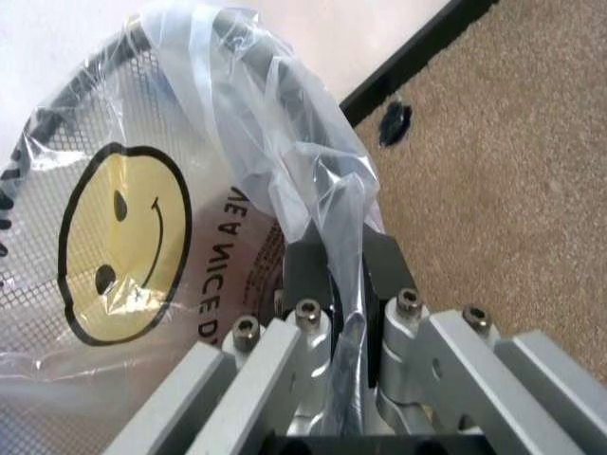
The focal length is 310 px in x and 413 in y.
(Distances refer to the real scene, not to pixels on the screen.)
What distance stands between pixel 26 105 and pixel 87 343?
30.6 cm

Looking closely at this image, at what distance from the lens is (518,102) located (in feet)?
1.246

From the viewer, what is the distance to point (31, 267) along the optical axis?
172mm

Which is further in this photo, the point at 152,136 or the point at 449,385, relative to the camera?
the point at 152,136

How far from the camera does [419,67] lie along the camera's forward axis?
0.458 m

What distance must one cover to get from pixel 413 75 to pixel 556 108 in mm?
183

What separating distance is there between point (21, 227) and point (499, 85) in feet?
1.612

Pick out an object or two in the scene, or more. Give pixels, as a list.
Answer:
- bag [285, 133]

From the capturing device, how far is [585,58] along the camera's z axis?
1.143 feet

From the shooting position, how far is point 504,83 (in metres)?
0.393

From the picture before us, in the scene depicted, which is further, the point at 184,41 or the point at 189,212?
the point at 189,212

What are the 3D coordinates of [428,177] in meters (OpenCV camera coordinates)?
(0.178, -0.055, 0.428)

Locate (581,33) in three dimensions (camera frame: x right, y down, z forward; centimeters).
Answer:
(32.8, -17.2, 35.5)

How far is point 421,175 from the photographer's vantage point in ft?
1.425

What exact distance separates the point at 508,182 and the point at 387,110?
0.189m

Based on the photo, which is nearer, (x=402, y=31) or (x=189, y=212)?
(x=189, y=212)

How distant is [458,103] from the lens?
1.386ft

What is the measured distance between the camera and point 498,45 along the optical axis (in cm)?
40.6
